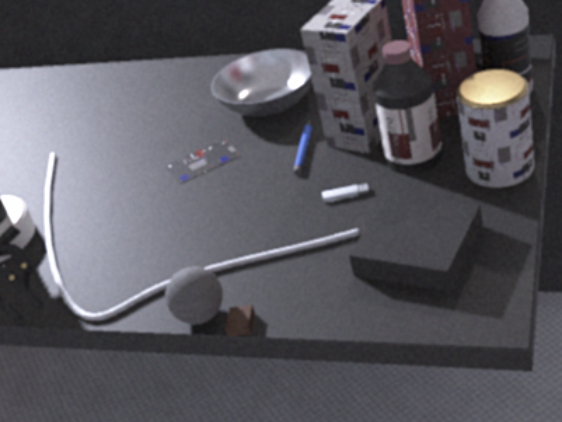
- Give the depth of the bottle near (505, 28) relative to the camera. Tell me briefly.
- Around 1.036 metres.
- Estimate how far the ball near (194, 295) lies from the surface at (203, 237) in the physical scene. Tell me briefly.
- approx 0.157 metres
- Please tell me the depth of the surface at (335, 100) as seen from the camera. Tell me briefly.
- Estimated at 1.049 metres.
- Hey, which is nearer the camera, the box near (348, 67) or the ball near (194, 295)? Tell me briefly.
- The ball is the nearer one.
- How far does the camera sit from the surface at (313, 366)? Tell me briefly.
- Roughly 1.742 metres.
